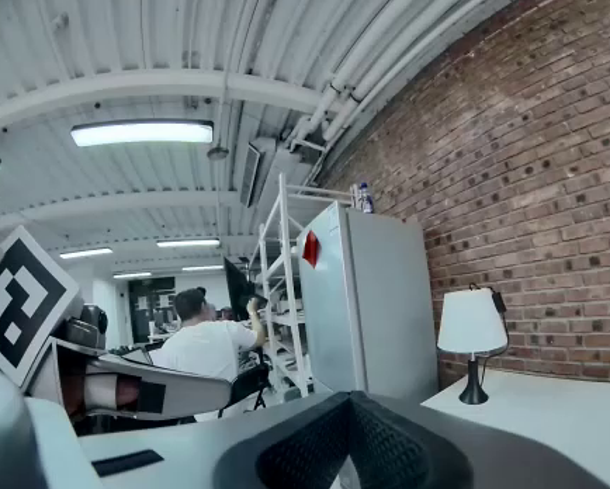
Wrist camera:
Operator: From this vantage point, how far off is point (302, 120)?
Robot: 183 centimeters
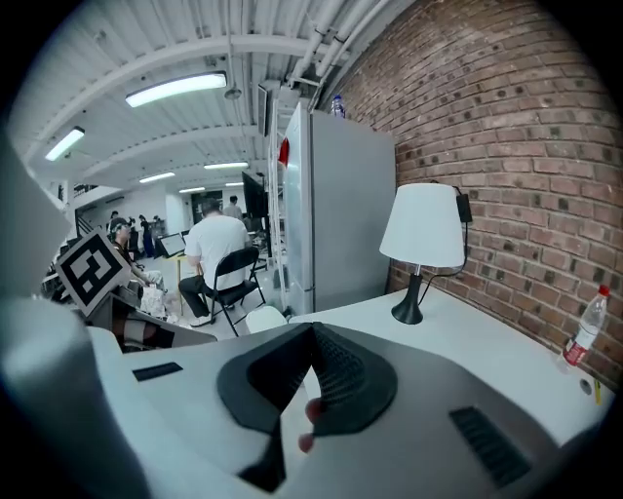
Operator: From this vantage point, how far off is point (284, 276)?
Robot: 126 centimeters
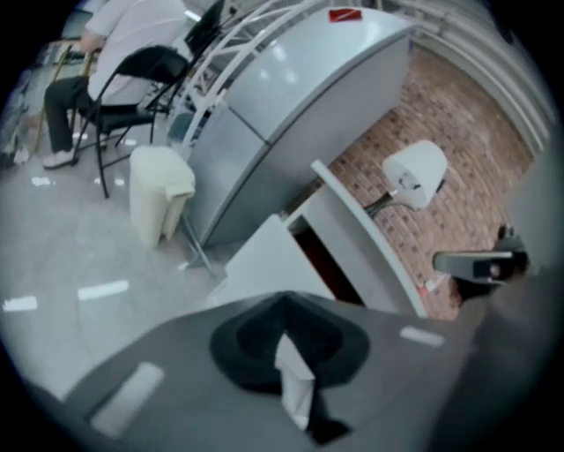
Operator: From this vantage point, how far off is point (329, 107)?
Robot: 38 centimeters
